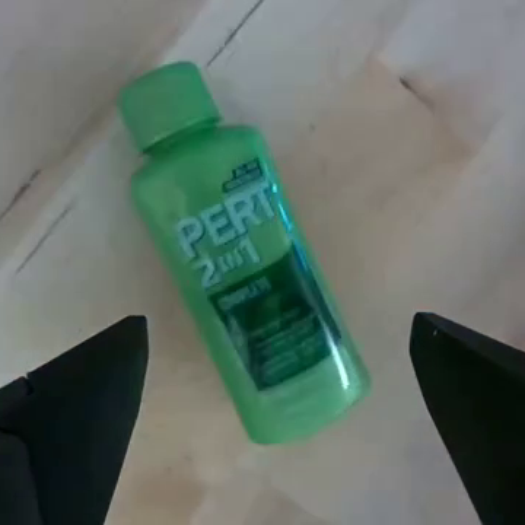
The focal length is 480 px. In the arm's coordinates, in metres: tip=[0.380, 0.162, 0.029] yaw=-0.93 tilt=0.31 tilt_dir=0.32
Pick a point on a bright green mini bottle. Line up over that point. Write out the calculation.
Bright green mini bottle: pixel (239, 315)
Where the gripper would land: (284, 333)
Error right in the picture: about -0.011 m
Error up in the picture: about 0.005 m
Picture right, in the arm's axes = (cos(yaw), sin(yaw)) = (cos(-0.93), sin(-0.93)) = (0.598, -0.802)
Picture up, in the arm's axes = (-sin(yaw), cos(yaw)) = (0.802, 0.598)
Move = error right * picture right + error up * picture up = -0.011 * (0.598, -0.802) + 0.005 * (0.802, 0.598) = (-0.003, 0.012) m
Target = tip + move = (0.380, 0.162) + (-0.003, 0.012) = (0.377, 0.174) m
Distance to move = sqrt((-0.003)^2 + 0.012^2) = 0.012 m
Lined up already (within 0.02 m)? 0.012 < 0.02, so yes
